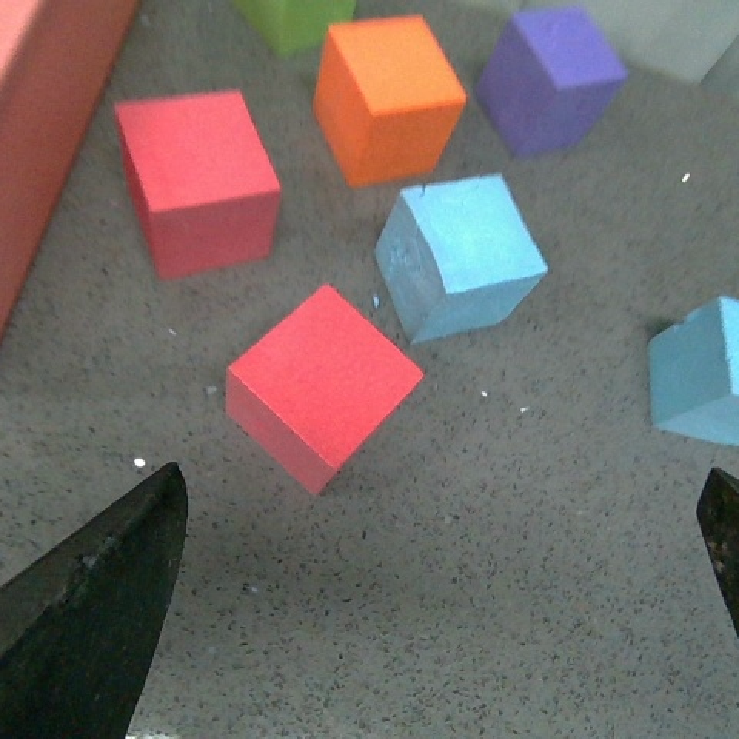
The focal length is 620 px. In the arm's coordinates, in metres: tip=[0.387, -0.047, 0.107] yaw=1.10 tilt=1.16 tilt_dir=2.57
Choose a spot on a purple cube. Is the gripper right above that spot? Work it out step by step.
Purple cube: pixel (551, 77)
Spot straight below the gripper: (292, 687)
Offset right in the image ≈ 0.108 m
Offset up in the image ≈ 0.312 m
Image right, in the arm's axes = (cos(yaw), sin(yaw)) = (cos(1.10), sin(1.10)) = (0.454, 0.891)
Image up, in the arm's axes = (-sin(yaw), cos(yaw)) = (-0.891, 0.454)
Move = offset right × image right + offset up × image up = 0.108 × (0.454, 0.891) + 0.312 × (-0.891, 0.454) = (-0.229, 0.238) m
New position = tip + move = (0.387, -0.047) + (-0.229, 0.238) = (0.158, 0.191) m
Length of the move = √((-0.229)² + 0.238²) = 0.330 m
Lined up (within 0.02 m)? 0.330 ≥ 0.02, so no
